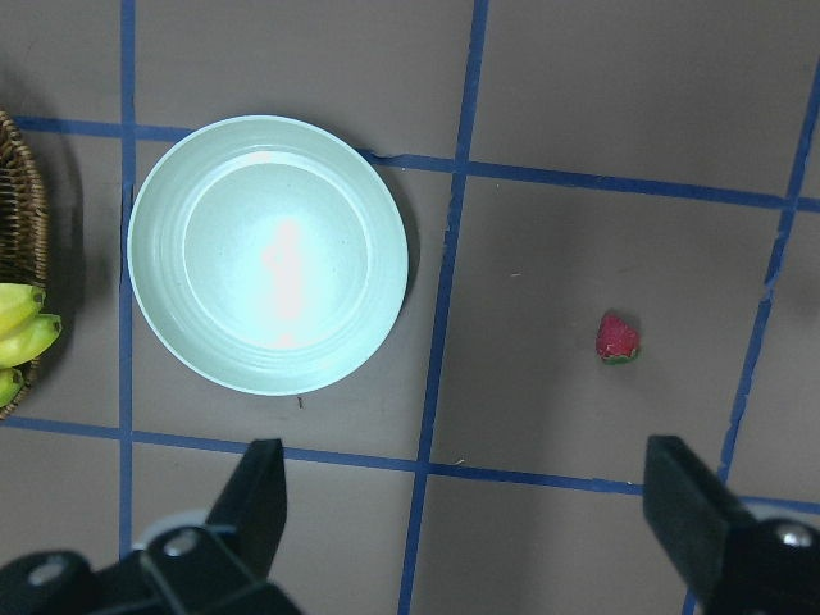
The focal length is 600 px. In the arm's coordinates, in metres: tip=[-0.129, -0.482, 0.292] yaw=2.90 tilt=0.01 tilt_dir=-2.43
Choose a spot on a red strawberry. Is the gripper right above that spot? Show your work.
Red strawberry: at (619, 340)
Where the gripper would land: (443, 279)
Gap right in the image: about 0.126 m
Gap up in the image: about -0.042 m
Image right, in the arm's axes = (cos(yaw), sin(yaw)) = (cos(2.90), sin(2.90)) = (-0.971, 0.239)
Image up, in the arm's axes = (-sin(yaw), cos(yaw)) = (-0.239, -0.971)
Move = gap right * image right + gap up * image up = 0.126 * (-0.971, 0.239) + (-0.042) * (-0.239, -0.971) = (-0.112, 0.071) m
Target = tip + move = (-0.129, -0.482) + (-0.112, 0.071) = (-0.241, -0.411) m
Distance to move = sqrt((-0.112)^2 + 0.071^2) = 0.133 m
Lined up (within 0.02 m)? 0.133 >= 0.02, so no
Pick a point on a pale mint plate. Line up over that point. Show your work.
Pale mint plate: at (269, 242)
Where the gripper would land: (443, 279)
Gap right in the image: about -0.127 m
Gap up in the image: about 0.029 m
Image right, in the arm's axes = (cos(yaw), sin(yaw)) = (cos(2.90), sin(2.90)) = (-0.971, 0.239)
Image up, in the arm's axes = (-sin(yaw), cos(yaw)) = (-0.239, -0.971)
Move = gap right * image right + gap up * image up = -0.127 * (-0.971, 0.239) + 0.029 * (-0.239, -0.971) = (0.116, -0.059) m
Target = tip + move = (-0.129, -0.482) + (0.116, -0.059) = (-0.013, -0.541) m
Distance to move = sqrt(0.116^2 + (-0.059)^2) = 0.130 m
Lined up to begin with (within 0.02 m)? 0.130 >= 0.02, so no
